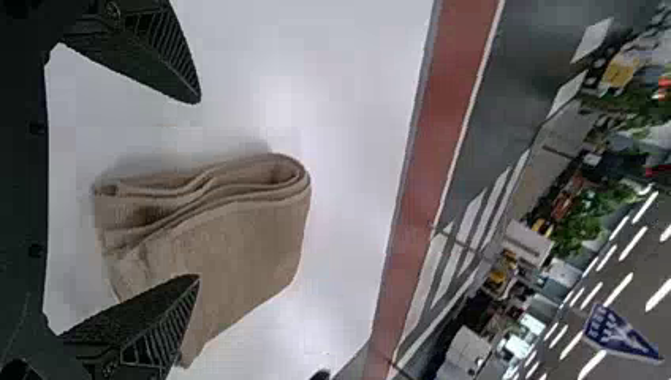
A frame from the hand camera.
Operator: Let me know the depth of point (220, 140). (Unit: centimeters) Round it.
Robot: 31
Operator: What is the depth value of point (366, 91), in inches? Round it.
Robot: 17
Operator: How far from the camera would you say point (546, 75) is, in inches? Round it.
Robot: 176
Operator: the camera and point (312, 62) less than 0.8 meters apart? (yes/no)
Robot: yes
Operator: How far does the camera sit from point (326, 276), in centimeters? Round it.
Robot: 59
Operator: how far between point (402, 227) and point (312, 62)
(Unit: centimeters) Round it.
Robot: 283
